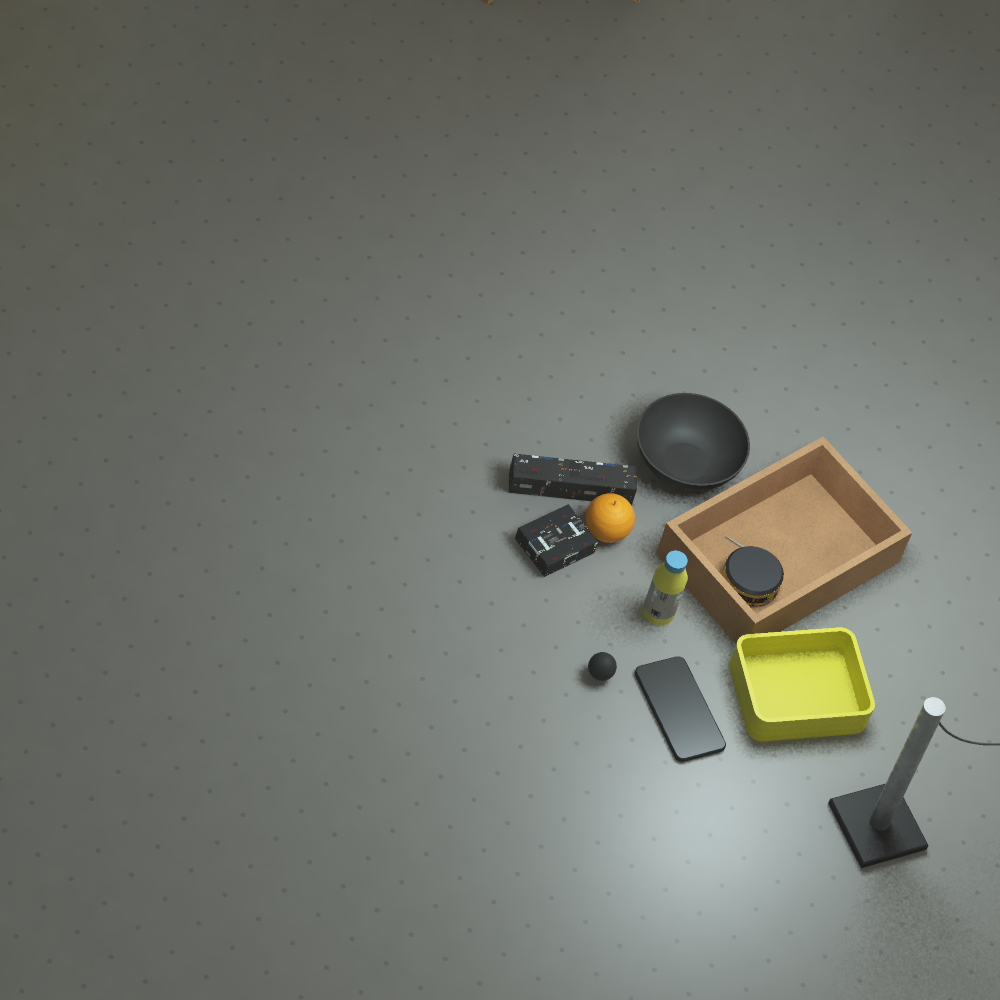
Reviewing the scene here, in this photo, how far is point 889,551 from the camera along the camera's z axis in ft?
16.932

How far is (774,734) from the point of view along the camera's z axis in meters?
4.991

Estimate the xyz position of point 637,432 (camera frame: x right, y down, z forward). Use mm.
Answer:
(199, -97, 5211)

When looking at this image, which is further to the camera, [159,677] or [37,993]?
[159,677]

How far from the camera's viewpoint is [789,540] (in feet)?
17.097

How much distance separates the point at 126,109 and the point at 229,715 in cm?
109.4

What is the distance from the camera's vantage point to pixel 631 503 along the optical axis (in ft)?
17.062

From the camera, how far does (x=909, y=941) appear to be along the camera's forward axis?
4850 millimetres

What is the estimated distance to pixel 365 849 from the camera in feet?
15.735

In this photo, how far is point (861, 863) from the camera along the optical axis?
192.85 inches

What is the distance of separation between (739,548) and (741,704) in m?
0.249

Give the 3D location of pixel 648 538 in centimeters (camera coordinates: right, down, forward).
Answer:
(21.3, 5.5, 517.6)

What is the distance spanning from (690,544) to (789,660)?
8.46 inches

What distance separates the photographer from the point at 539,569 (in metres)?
5.108

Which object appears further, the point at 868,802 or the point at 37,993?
the point at 868,802

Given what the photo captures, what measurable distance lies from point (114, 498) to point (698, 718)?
0.874m

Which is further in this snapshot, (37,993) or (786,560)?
(786,560)

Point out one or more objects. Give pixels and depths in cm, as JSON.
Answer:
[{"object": "bottle", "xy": [666, 589], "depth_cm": 501.9}, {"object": "bin", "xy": [801, 684], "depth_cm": 506.5}]
